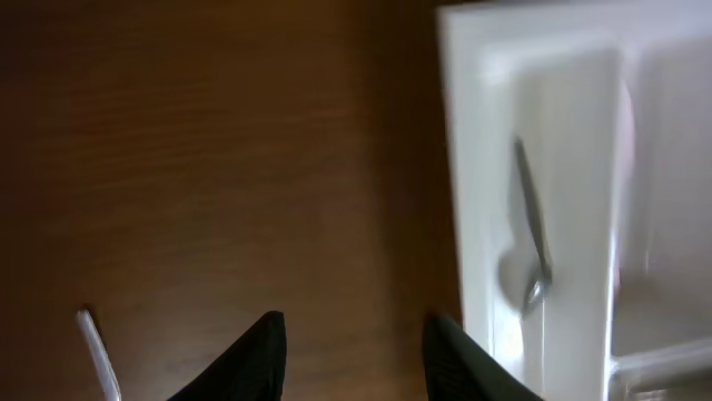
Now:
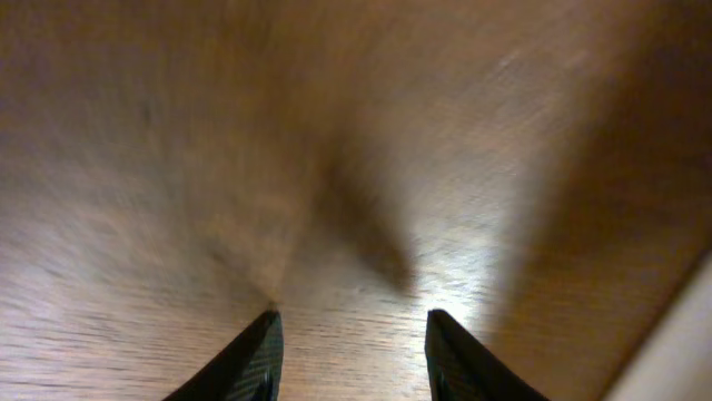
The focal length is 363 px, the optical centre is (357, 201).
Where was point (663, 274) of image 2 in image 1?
[451, 205]
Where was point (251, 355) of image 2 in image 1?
on the gripper
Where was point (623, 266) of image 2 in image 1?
[428, 209]
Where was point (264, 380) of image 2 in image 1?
on the gripper
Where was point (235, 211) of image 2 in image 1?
[260, 241]
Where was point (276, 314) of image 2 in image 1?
on the gripper
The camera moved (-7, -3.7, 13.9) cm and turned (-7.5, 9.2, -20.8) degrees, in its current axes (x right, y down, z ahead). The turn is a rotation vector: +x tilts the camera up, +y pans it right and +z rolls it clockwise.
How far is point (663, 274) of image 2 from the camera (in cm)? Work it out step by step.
Match in image 1: (451, 205)
Lens distortion: small
Without the rotation = (451, 205) rotated by (7.5, -9.2, 20.8) degrees = (393, 181)
Shift in x = 393 - 663 = -270 px
Pixels from centre = 393 - 357 = 36 px
Depth = (focal length × move right - pixels from centre × move ahead) / shift = (363 × (-7) - 36 × 13.9) / (-270) = (-2541 - 500.4) / (-270) = -3041.4 / (-270) = 11.3 cm
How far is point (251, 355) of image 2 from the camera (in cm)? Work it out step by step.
Match in image 1: it moves with the camera, so can't triangulate
Estimated depth ≈ 7.0 cm
